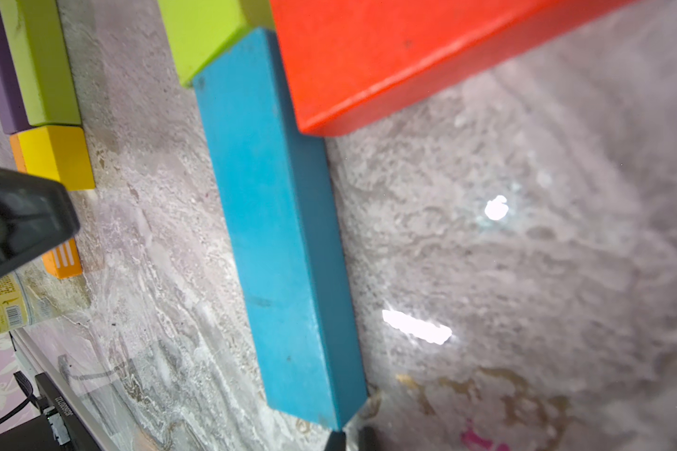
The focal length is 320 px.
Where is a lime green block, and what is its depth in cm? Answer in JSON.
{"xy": [30, 16], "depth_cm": 14.5}
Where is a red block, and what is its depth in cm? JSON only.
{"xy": [374, 49], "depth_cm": 5.3}
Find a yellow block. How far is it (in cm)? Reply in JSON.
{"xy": [52, 145], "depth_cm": 15.9}
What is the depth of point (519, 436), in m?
0.070
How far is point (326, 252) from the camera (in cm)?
7.9
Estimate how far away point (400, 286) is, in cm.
7.8
